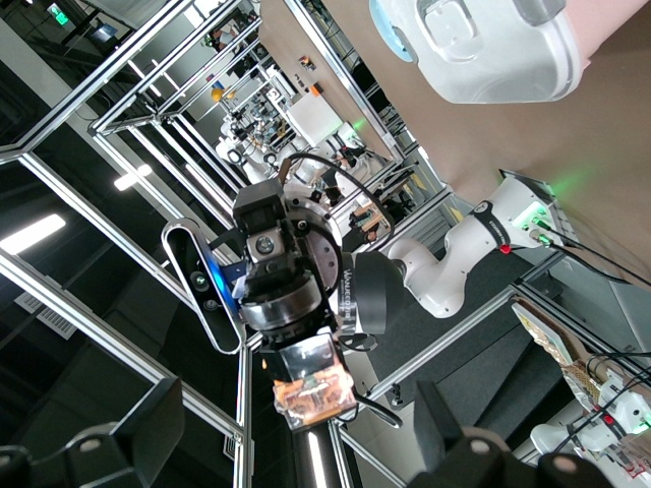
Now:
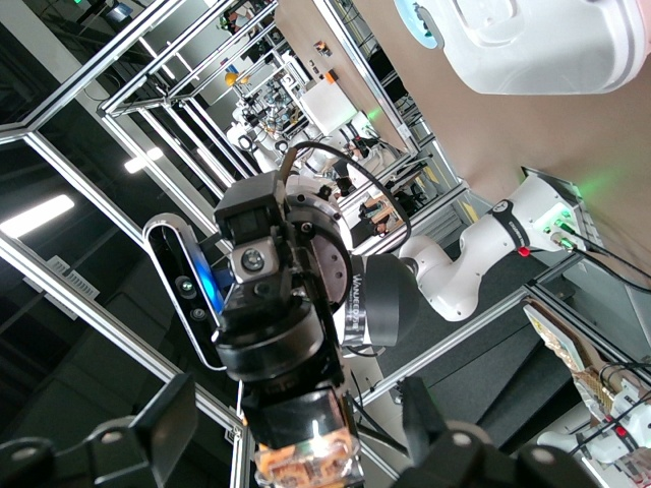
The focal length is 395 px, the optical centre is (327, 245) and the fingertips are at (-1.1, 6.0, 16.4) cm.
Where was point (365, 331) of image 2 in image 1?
[357, 321]
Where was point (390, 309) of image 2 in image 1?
[378, 299]
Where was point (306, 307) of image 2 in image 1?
[307, 276]
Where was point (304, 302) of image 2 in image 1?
[305, 272]
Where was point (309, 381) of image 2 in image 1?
[312, 329]
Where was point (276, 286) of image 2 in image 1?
[284, 262]
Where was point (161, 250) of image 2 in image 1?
[178, 249]
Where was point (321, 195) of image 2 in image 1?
[313, 199]
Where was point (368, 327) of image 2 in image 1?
[359, 317]
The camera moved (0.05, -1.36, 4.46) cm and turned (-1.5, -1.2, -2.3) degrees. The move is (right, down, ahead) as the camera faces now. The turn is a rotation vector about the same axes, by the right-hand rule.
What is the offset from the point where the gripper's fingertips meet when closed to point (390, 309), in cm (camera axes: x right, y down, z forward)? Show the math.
Match in image 1: (378, 299)
Lens distortion: small
Without the rotation = (378, 299) rotated by (1.5, 1.2, 2.3) degrees = (384, 291)
Parallax in y = 291 - 309 = -18 px
Pixels from centre = 291 - 245 = 46 px
Depth = (focal length * move down - pixels from centre * move ahead) / parallax = (395 * (-1.36) - 46 * 4.46) / (-18) = (-537.2 - 205.16) / (-18) = -742.36 / (-18) = 41.2 cm
Right of the camera = (x - centre x) * depth / focal length = (390 - 327) * 41.2 / 395 = 6.6 cm
Down from the camera = (y - centre y) * depth / focal length = (309 - 245) * 41.2 / 395 = 6.7 cm
From the fingertips = (right, down, depth) - fingertips = (6.6, 6.7, 41.2) - (-1.1, 6.0, 16.4) = (7.7, 0.7, 24.8) cm
Between the fingers? no
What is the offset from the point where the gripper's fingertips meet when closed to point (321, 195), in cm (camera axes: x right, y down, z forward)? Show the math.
Match in image 1: (313, 199)
Lens distortion: small
Without the rotation = (313, 199) rotated by (1.5, 1.2, 2.3) degrees = (323, 188)
Parallax in y = 188 - 195 = -7 px, too small to triangulate
Depth by eye ≈ 38.3 cm
Right of the camera = (x - centre x) * depth / focal length = (321 - 327) * 38.3 / 395 = -0.6 cm
Down from the camera = (y - centre y) * depth / focal length = (195 - 245) * 38.3 / 395 = -4.8 cm
From the fingertips = (right, down, depth) - fingertips = (-0.6, -4.8, 38.3) - (-1.1, 6.0, 16.4) = (0.5, -10.8, 21.9) cm
Between the fingers? no
